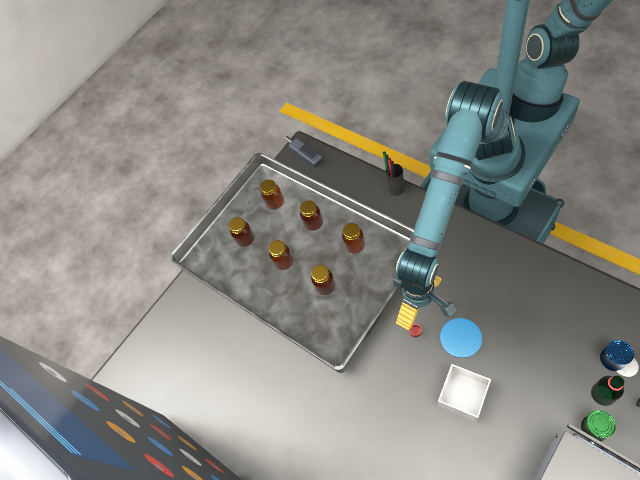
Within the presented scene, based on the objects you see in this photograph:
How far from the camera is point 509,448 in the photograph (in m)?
1.346

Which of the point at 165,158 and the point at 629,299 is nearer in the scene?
the point at 629,299

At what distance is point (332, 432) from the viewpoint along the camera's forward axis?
1.435 m

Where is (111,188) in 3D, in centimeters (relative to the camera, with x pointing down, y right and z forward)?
(-28.4, -114.9, 308.7)

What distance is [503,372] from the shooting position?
4.697ft

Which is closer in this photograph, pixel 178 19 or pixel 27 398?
pixel 27 398

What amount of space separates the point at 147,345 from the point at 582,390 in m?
1.183

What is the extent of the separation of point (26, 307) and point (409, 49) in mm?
2473

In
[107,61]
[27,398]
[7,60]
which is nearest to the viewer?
[27,398]

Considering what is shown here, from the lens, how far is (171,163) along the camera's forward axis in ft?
10.163

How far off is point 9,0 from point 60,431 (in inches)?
120.26

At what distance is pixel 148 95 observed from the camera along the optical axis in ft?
11.109

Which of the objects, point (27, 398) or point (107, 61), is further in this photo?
point (107, 61)

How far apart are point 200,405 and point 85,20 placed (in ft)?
9.083

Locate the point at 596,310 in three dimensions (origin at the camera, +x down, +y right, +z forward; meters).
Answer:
(0.184, 0.723, 1.465)

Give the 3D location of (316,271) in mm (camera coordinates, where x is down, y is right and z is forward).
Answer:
(84, -9, 1498)

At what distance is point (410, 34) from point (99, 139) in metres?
1.915

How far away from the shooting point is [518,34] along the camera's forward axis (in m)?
1.362

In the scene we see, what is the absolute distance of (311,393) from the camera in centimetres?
149.1

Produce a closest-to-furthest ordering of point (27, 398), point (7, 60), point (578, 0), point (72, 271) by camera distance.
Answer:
point (27, 398) < point (578, 0) < point (72, 271) < point (7, 60)

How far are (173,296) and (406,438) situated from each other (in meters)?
0.798

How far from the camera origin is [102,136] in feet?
10.792

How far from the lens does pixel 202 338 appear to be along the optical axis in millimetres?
1622
